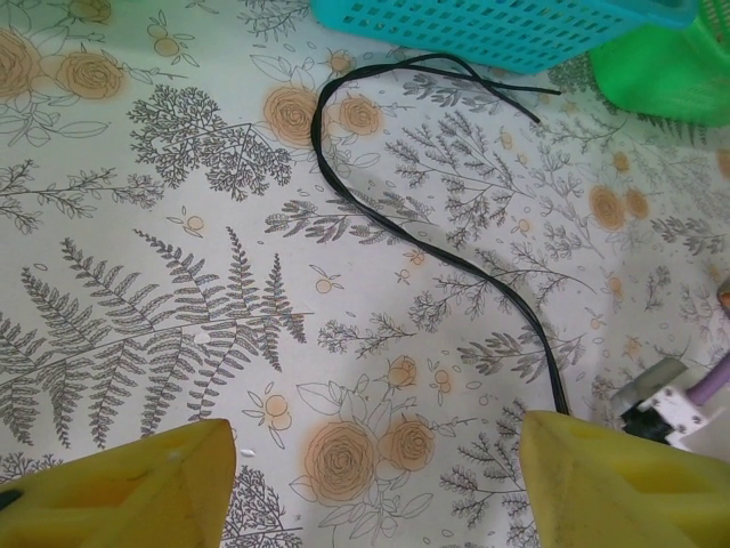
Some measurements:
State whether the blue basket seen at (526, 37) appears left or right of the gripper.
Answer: Easy: right.
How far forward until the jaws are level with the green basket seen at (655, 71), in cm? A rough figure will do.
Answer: 31 cm.
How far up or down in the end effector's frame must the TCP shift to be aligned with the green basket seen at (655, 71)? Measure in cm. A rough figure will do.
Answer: Move the gripper 6 cm up.
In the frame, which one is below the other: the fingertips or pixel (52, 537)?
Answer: In the frame, pixel (52, 537) is below the fingertips.
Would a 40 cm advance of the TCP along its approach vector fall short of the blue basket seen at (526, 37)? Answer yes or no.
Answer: no
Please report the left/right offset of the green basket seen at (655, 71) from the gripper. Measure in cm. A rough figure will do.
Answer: Probably 22 cm right.
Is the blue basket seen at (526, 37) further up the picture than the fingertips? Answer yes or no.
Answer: Yes.
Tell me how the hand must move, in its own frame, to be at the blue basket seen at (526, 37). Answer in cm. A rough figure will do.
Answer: It's 10 cm right, 9 cm up and 27 cm forward in the gripper's frame.
